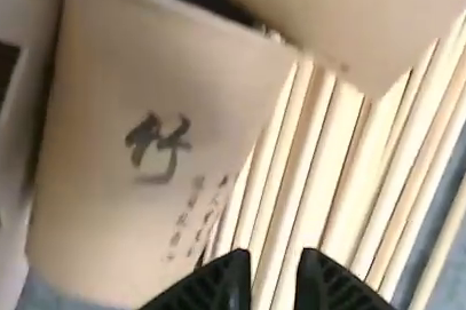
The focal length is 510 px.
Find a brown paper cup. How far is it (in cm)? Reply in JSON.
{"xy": [166, 88], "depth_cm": 12.8}
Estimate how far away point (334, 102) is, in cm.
19.9
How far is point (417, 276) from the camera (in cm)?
20.7
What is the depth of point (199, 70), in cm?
12.7
